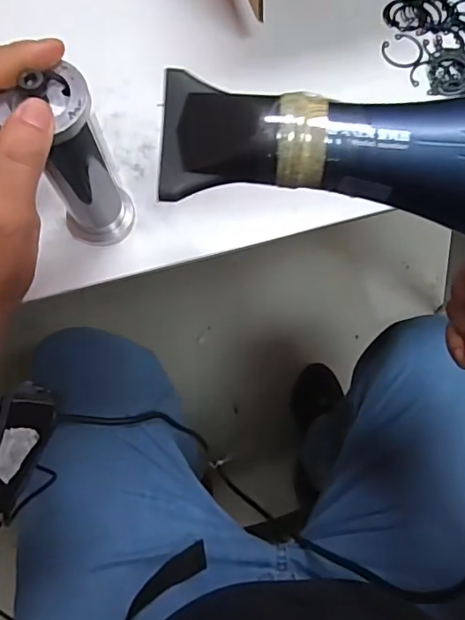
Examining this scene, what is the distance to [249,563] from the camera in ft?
1.58

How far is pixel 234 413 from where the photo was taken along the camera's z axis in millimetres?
1046

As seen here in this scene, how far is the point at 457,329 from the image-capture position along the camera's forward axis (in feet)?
1.00

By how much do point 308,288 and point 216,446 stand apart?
0.39 m

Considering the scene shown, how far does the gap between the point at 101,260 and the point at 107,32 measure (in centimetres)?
21.4

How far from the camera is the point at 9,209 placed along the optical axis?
246 millimetres

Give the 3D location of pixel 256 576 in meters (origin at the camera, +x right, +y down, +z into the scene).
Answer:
(0.022, 0.237, 0.466)

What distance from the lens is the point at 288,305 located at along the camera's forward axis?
1116 mm

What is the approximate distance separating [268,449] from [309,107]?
2.868 ft

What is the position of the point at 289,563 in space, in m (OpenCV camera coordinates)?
(0.054, 0.235, 0.483)

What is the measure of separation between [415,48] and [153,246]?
0.930 feet

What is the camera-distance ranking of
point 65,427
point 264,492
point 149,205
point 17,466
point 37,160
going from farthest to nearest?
point 264,492 → point 65,427 → point 149,205 → point 17,466 → point 37,160

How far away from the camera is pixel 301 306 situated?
1116 millimetres

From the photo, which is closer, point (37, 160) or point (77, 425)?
point (37, 160)

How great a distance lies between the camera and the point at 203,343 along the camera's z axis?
1.07 m

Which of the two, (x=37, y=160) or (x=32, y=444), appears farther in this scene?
(x=32, y=444)

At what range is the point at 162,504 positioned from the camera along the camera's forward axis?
0.52m

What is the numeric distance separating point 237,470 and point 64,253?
73.5 centimetres

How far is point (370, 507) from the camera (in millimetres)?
506

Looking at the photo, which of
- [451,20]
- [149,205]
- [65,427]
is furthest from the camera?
[65,427]

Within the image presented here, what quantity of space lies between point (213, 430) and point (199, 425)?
3.0 cm

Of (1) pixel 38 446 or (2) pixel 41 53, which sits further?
(1) pixel 38 446

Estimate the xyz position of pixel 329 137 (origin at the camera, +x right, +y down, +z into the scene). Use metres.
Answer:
(0.048, -0.085, 0.248)
